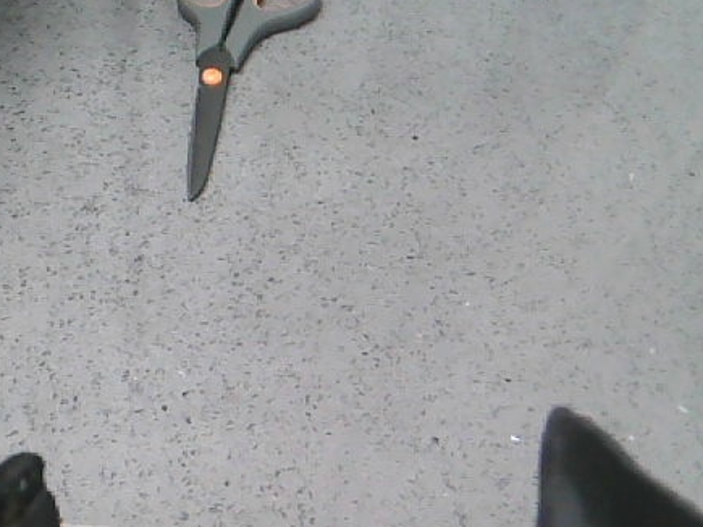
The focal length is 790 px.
farther one between the spot at pixel <65, 8> and the spot at pixel <477, 511>: the spot at pixel <65, 8>
the spot at pixel <181, 18> ↔ the spot at pixel <477, 511> distance: 30.4 cm
the spot at pixel <535, 39> vs the spot at pixel <674, 202> farther: the spot at pixel <535, 39>
